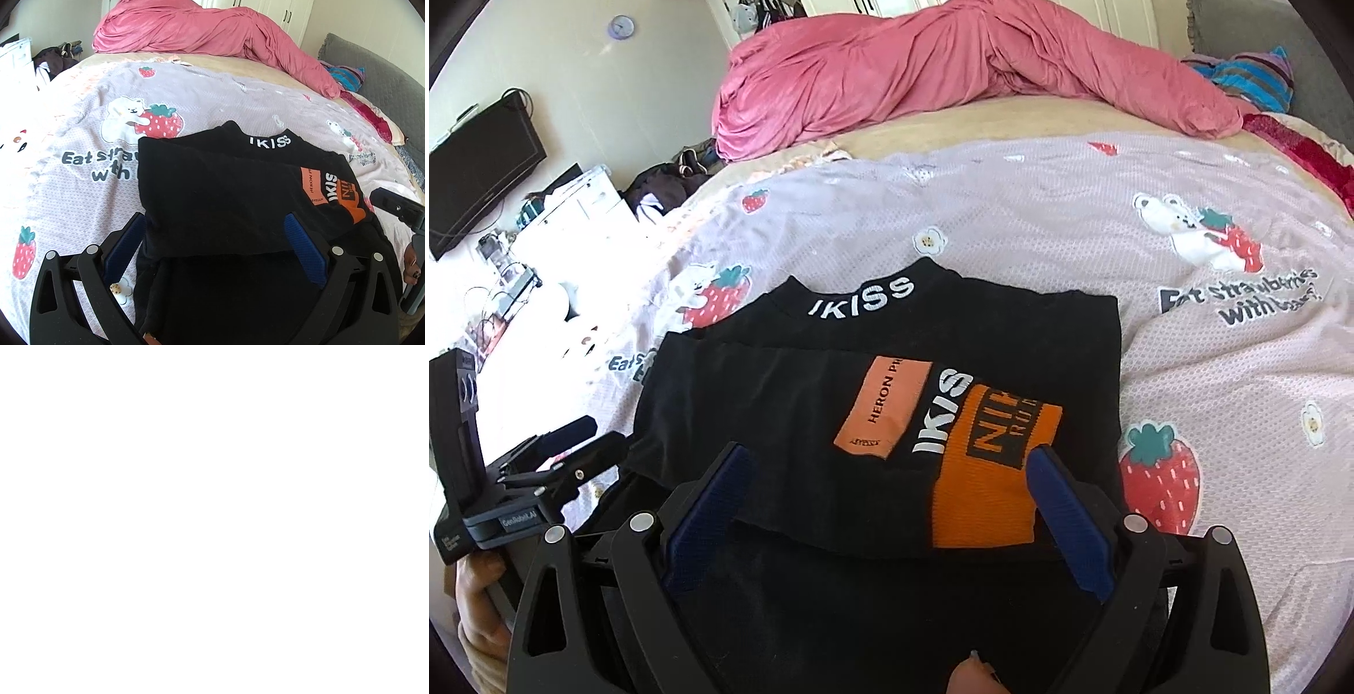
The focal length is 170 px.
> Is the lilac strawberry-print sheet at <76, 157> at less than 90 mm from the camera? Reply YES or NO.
NO
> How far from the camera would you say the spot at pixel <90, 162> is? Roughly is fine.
Looks like 192 mm.
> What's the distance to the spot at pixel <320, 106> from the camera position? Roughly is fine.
It's about 525 mm away.
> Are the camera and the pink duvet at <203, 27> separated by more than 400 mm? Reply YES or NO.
YES
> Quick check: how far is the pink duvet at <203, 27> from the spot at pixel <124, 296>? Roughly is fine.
~1072 mm
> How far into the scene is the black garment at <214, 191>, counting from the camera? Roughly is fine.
It's roughly 193 mm from the lens.
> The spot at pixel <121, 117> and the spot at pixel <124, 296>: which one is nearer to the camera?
The spot at pixel <124, 296> is closer to the camera.
